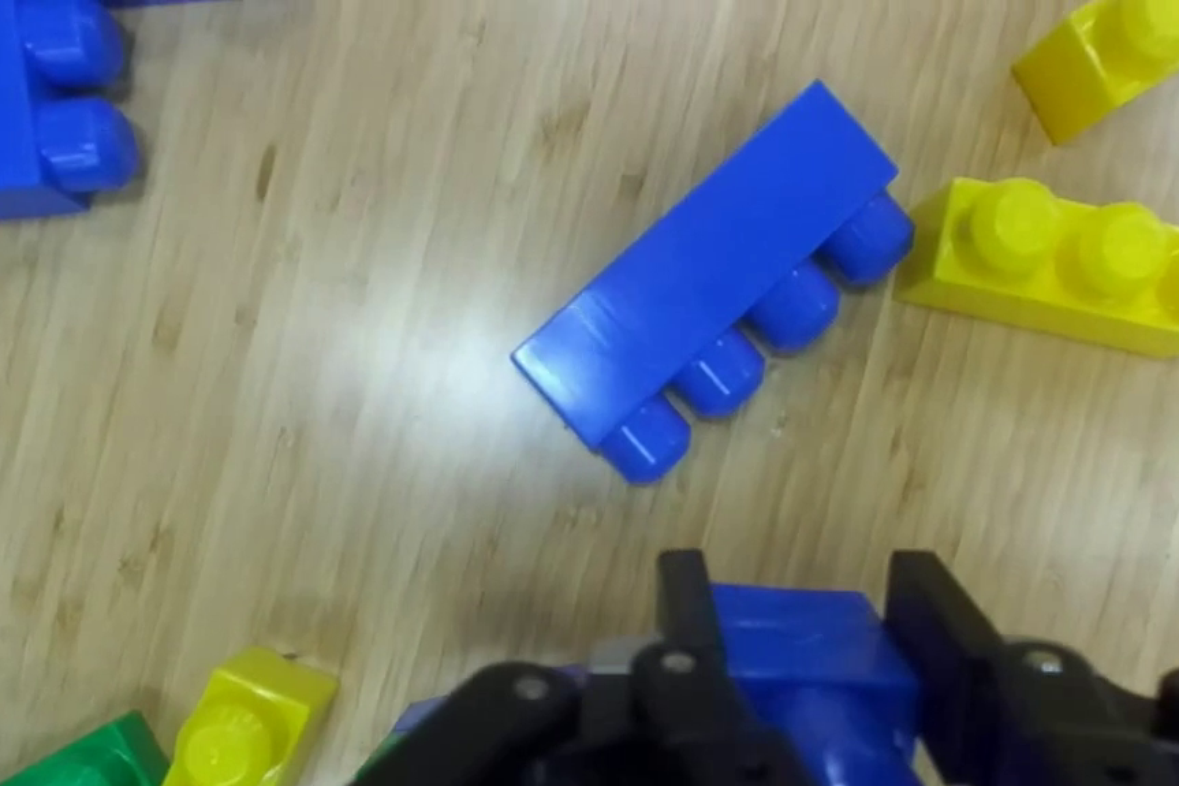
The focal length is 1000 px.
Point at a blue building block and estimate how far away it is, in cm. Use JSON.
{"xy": [793, 202], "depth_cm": 30.1}
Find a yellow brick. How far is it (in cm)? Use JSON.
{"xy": [1036, 261], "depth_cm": 28.4}
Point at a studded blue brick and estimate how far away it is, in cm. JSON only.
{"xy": [823, 674], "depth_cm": 14.9}
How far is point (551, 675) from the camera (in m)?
0.12
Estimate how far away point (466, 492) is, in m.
0.33
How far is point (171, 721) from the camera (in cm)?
32.5
